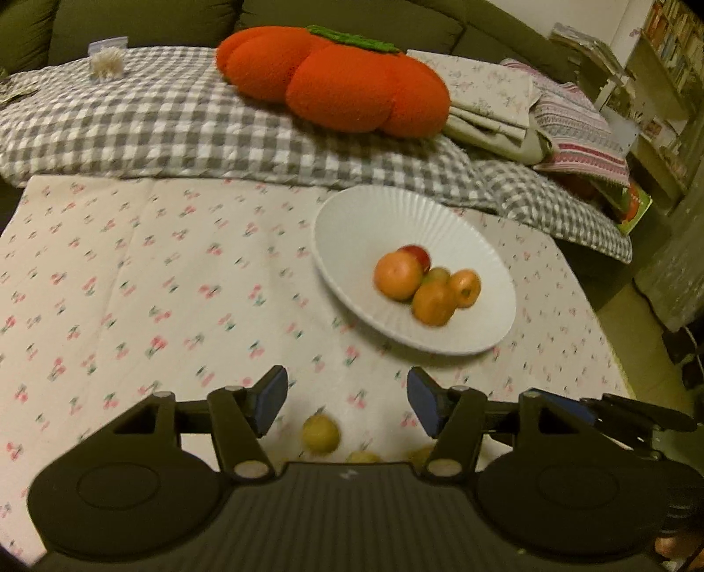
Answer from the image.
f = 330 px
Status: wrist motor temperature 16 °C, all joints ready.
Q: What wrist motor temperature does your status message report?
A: The wrist motor temperature is reported as 16 °C.
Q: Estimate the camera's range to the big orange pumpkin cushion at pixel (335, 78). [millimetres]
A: 311 millimetres
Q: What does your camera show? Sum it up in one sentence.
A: My gripper is over a table with a cherry-patterned cloth, where a white ribbed dish holds several small fruits, with a checked sofa cover and an orange pumpkin-shaped cushion behind.
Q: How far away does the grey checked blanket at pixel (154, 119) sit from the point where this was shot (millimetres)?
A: 296 millimetres
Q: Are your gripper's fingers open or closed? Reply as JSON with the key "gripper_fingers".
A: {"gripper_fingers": "open"}
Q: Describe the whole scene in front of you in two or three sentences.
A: A table covered with a pale cloth with a small red print stands in front of a dark green sofa, and a white dish of small orange, red and green fruits sits on it. More small yellowish-green round items lie on the cloth near my black gripper. The sofa has a grey and white checked cover with a pumpkin-shaped cushion and some folded fabrics on it, and shelves of books are at the upper right.
